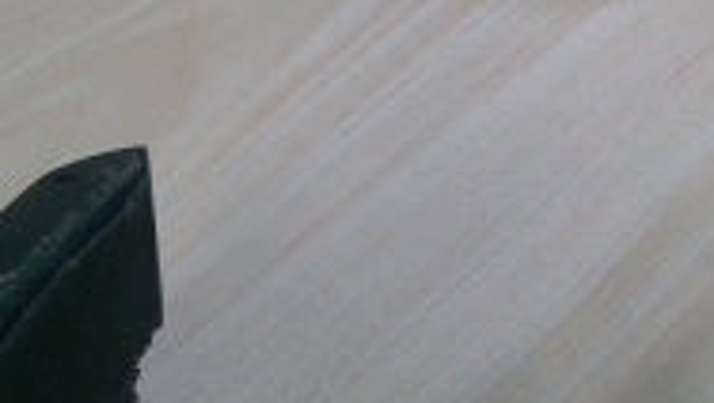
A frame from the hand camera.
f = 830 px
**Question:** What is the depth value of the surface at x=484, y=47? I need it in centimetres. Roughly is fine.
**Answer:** 19

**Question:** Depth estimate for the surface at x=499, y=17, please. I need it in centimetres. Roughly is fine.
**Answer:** 19

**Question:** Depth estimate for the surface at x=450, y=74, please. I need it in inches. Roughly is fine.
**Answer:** 7

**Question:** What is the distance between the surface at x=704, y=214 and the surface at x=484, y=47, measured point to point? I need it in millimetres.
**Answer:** 61

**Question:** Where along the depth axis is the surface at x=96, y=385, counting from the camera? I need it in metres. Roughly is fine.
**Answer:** 0.08

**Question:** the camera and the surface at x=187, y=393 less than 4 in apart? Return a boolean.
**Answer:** False

